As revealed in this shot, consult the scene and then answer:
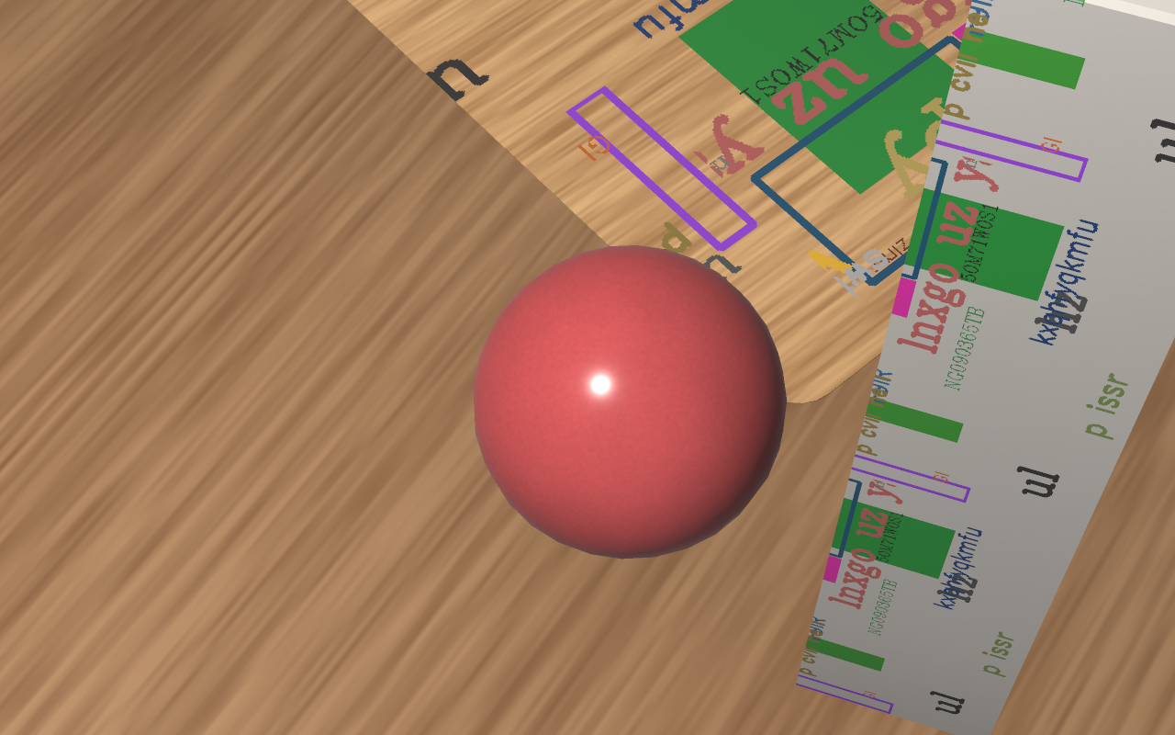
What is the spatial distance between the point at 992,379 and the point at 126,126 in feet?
0.757

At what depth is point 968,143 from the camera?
0.848ft

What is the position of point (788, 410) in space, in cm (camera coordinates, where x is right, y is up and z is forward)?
(4.0, -0.8, 42.7)

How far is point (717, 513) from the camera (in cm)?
37.9

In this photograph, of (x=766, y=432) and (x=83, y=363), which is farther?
(x=83, y=363)

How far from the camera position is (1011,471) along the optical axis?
1.029 ft

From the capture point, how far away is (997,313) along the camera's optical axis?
0.284 meters

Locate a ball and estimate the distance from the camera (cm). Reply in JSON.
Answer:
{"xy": [629, 401], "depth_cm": 36.5}

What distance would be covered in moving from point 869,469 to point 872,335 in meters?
0.114

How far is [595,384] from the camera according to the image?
14.39 inches

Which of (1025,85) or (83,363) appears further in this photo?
(83,363)

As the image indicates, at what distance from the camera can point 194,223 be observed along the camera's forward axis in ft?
1.467

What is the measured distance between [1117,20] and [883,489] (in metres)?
0.110

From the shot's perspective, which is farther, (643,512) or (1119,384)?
(643,512)

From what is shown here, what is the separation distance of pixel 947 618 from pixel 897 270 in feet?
0.356

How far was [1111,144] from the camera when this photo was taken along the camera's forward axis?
0.251 m

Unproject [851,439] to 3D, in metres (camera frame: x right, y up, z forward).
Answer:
(0.052, -0.014, 0.423)

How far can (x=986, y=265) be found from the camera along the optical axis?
0.907 feet
